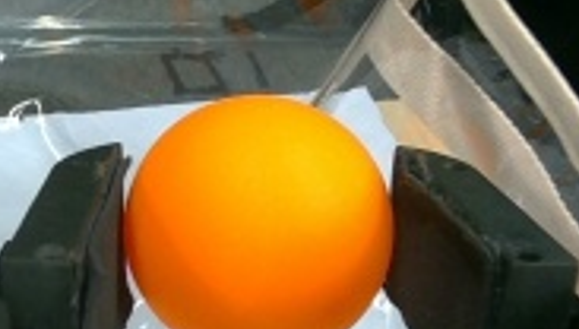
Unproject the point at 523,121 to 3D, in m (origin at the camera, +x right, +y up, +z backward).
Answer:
(0.074, 0.014, -0.231)

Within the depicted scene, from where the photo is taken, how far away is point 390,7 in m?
0.256

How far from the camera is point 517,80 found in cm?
22.0

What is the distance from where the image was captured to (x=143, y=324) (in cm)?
33.2

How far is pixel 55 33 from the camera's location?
0.889 feet

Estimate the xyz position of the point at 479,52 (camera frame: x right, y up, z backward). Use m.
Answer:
(0.060, 0.036, -0.232)

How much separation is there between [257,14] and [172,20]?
0.120ft

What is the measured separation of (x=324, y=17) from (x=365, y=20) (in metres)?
0.021

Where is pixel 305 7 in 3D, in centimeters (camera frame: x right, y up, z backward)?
(0.6, 6.5, -28.9)

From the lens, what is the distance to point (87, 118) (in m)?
0.382

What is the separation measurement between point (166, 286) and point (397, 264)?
0.105ft

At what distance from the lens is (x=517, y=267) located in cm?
7.2

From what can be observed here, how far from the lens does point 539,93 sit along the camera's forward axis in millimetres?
207

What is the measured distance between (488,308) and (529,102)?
16.1 centimetres

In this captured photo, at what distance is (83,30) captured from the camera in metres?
0.277

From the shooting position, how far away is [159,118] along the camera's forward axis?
409 mm

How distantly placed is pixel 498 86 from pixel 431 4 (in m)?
0.039
